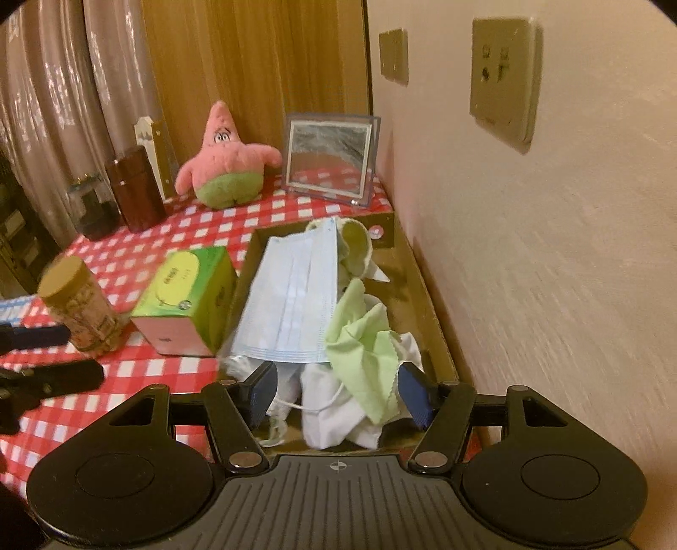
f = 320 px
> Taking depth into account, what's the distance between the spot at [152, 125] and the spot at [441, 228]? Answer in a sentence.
The straight-line distance between the spot at [152, 125] and the spot at [441, 228] is 1199mm.
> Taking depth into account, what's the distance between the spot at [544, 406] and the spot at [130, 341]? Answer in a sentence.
The straight-line distance between the spot at [544, 406] and the spot at [130, 341] is 506mm.
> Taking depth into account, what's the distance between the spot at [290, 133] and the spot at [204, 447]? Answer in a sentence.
The straight-line distance between the spot at [290, 133] and the spot at [204, 447] is 600mm.
